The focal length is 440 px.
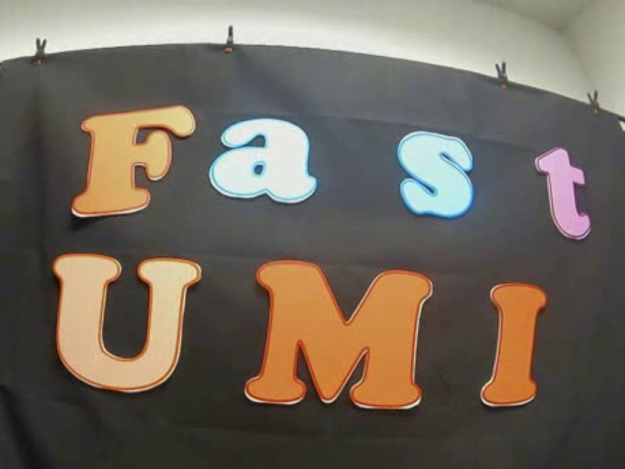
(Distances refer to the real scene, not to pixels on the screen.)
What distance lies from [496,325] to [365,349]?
30.2 cm

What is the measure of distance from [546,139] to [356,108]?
510mm

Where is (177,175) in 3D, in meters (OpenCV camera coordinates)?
(-0.283, -0.150, 0.898)

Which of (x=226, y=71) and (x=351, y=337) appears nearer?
(x=351, y=337)

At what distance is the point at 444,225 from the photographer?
2.969 feet

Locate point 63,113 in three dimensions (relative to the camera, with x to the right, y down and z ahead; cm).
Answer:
(-60.7, -37.4, 94.3)

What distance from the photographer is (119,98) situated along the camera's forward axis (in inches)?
37.87

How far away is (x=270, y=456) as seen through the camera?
756 millimetres

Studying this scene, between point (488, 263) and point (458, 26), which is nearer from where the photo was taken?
point (488, 263)

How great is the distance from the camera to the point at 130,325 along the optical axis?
798 millimetres

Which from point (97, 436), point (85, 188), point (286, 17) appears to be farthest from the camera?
point (286, 17)

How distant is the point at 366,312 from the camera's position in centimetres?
83.8

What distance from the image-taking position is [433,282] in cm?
87.1

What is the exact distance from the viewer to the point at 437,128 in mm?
976

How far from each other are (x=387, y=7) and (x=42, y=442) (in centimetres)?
206.2

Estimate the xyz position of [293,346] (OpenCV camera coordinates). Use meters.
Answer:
(-0.032, 0.243, 0.809)

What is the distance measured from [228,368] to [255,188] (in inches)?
16.47

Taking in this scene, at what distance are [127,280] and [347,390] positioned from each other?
1.687 ft

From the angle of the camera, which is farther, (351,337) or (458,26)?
(458,26)

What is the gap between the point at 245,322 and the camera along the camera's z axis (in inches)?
32.06

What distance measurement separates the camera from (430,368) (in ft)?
2.729

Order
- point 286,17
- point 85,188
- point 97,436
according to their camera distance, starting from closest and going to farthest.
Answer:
point 97,436, point 85,188, point 286,17

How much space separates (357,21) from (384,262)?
125.5 cm
